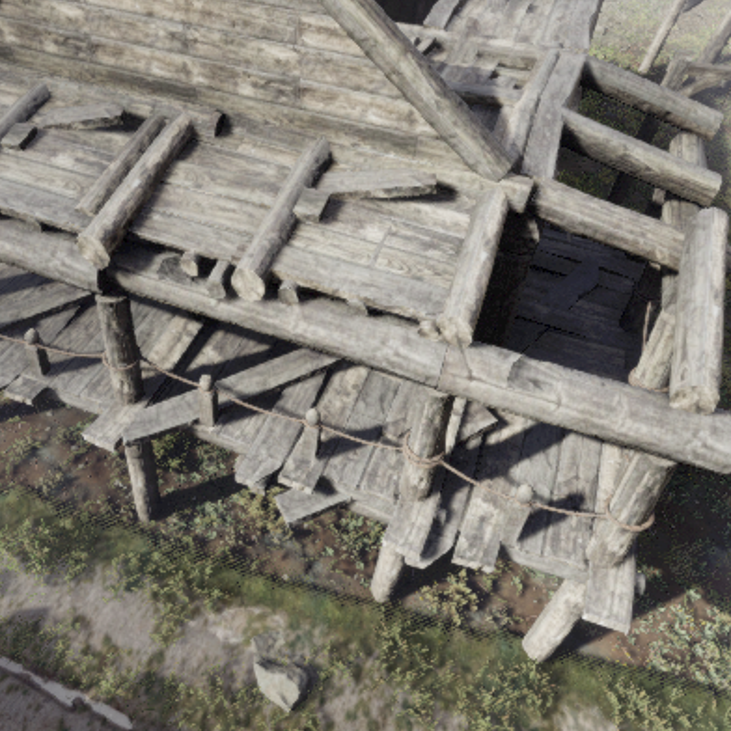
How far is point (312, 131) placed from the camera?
7.79m

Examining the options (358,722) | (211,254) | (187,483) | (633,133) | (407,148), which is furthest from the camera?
(633,133)

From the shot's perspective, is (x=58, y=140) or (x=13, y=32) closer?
(x=58, y=140)

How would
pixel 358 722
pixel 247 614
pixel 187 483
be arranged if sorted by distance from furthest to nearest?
pixel 187 483 > pixel 247 614 > pixel 358 722

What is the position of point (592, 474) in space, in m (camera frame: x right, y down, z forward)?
(3.04, 1.52, 8.44)

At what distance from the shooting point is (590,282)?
11.4m

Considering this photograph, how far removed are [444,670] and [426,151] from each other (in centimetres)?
726

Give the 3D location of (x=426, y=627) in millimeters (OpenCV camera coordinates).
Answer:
(919, 4121, 9207)

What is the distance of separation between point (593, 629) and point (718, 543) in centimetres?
315

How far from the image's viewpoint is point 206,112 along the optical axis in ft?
25.5

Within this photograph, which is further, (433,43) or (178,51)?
(433,43)

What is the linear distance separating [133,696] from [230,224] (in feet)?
22.0

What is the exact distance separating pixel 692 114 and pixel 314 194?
7.10 meters

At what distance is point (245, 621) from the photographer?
29.2 feet

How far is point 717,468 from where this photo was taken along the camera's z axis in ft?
20.5

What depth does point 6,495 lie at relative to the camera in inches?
391

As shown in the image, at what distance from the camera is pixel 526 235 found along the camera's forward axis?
7.81 meters

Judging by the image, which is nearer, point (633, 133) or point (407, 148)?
point (407, 148)

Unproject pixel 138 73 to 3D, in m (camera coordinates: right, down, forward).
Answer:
(-3.06, -3.88, 8.00)

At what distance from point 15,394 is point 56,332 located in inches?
52.3

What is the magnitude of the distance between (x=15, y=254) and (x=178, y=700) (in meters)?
6.44

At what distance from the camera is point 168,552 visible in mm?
9739

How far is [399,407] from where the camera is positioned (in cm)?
883
